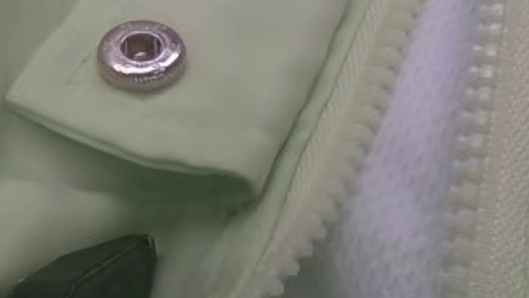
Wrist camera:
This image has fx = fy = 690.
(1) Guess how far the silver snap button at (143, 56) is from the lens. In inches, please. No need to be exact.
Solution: 4 inches.
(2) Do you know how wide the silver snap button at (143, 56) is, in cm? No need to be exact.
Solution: 1 centimeter.
